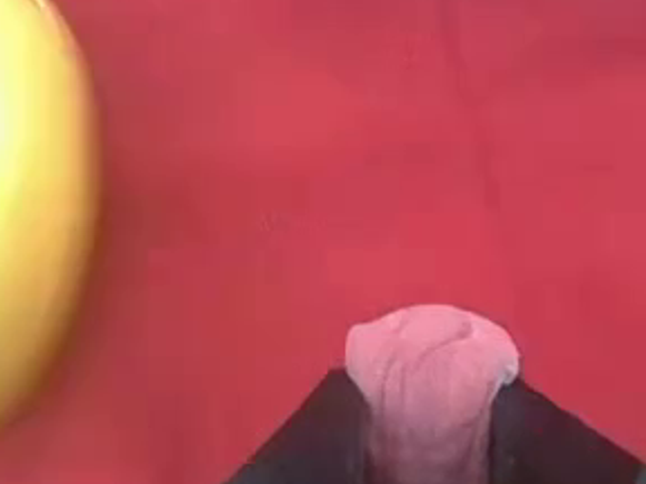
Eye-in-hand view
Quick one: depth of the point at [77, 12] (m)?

about 0.146 metres

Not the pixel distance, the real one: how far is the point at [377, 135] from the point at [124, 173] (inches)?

about 1.9 inches

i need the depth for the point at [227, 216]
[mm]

about 140 millimetres

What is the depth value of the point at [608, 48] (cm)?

about 13.5 centimetres

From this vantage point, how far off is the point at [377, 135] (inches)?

about 5.4 inches

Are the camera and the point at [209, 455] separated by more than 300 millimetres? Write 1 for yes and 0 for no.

0

